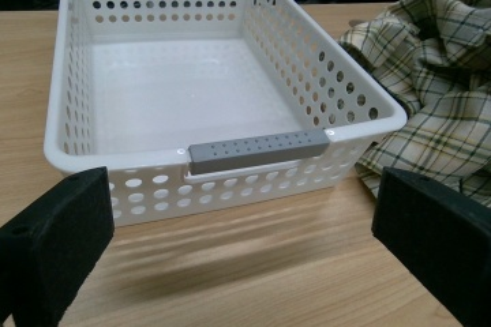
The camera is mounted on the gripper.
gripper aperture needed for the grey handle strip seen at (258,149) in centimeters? Around 1.4 cm across.
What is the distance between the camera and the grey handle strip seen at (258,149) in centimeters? The camera is 15.3 cm from the grey handle strip seen at (258,149).
